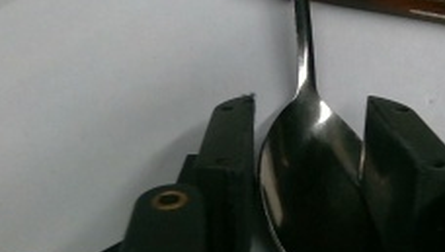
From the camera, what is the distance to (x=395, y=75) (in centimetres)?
12.1

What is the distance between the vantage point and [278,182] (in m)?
0.091

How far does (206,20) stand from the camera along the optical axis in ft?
0.437

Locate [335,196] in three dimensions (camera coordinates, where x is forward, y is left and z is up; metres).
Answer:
(0.089, -0.024, -0.015)

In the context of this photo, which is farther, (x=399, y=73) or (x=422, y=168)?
(x=399, y=73)

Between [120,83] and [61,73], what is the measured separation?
0.017 m

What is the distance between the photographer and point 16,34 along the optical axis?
135 mm

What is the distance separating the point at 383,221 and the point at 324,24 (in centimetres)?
7.1

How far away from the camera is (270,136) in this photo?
3.76 inches

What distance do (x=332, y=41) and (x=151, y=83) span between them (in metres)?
0.056

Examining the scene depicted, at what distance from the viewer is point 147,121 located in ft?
0.397

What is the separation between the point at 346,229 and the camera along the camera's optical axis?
0.087 m

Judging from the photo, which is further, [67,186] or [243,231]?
[67,186]

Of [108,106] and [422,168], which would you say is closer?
[422,168]

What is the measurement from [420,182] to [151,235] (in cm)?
4.4

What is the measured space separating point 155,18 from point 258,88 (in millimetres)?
40

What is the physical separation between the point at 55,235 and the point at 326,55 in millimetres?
88

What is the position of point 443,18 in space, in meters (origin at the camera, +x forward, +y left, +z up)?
(0.123, -0.069, 0.033)

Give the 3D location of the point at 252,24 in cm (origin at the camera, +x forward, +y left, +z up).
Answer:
(13.2, -1.0, 3.2)

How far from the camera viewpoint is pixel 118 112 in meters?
0.123

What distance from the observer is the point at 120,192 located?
0.114m
